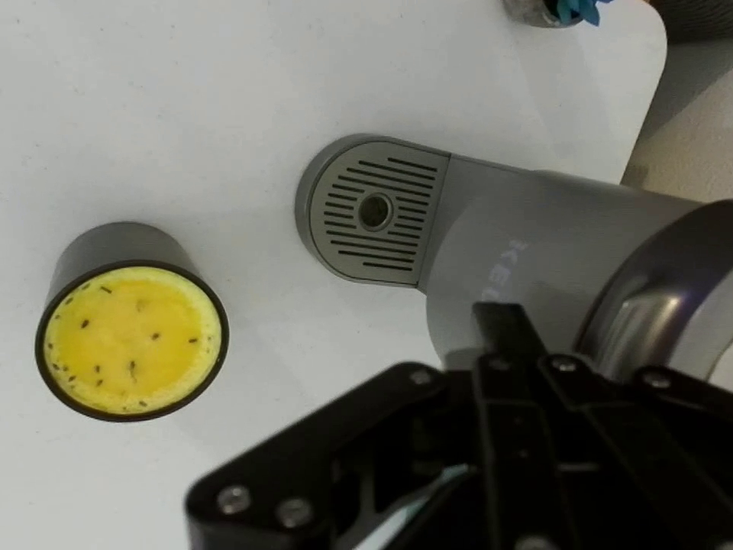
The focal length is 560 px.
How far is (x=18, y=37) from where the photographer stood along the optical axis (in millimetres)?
320

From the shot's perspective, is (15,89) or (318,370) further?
(318,370)

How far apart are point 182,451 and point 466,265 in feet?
1.014

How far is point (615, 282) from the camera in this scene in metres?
0.169

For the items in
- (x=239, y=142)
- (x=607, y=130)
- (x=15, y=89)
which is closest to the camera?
(x=15, y=89)

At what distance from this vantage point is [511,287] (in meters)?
0.206

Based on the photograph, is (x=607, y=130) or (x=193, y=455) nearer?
(x=193, y=455)

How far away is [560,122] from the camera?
19.18 inches

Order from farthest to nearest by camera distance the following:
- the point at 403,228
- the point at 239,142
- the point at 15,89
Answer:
the point at 403,228 > the point at 239,142 > the point at 15,89

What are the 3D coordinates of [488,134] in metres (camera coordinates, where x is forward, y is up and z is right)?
(0.461, 0.117, 0.102)

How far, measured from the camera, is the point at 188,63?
1.171 feet

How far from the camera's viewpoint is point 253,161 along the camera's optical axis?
1.286ft

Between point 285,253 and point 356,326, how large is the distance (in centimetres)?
9.2

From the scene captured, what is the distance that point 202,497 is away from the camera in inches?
3.40

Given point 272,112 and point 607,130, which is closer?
point 272,112

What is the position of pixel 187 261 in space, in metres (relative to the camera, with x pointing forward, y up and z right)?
(0.348, 0.008, -0.108)

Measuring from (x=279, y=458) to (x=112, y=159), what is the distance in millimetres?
316

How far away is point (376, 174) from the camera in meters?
0.403

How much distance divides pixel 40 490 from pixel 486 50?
0.459 meters

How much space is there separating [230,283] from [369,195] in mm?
120

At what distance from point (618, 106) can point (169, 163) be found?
15.56 inches

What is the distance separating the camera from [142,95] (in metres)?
0.353

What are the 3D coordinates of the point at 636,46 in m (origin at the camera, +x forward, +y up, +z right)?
(0.494, 0.207, 0.245)
